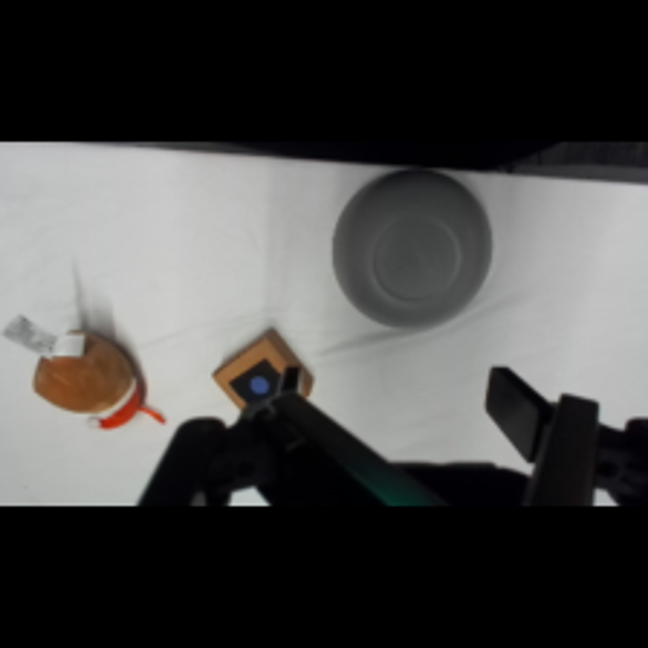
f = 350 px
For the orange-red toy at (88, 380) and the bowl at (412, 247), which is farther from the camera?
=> the orange-red toy
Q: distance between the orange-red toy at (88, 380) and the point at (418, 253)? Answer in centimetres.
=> approx. 38.6 centimetres
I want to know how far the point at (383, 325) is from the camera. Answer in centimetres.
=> approx. 41.8 centimetres
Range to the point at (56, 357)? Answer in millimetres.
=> approx. 384 millimetres
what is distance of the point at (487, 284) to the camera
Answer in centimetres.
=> approx. 39.3 centimetres
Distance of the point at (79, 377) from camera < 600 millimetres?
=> yes
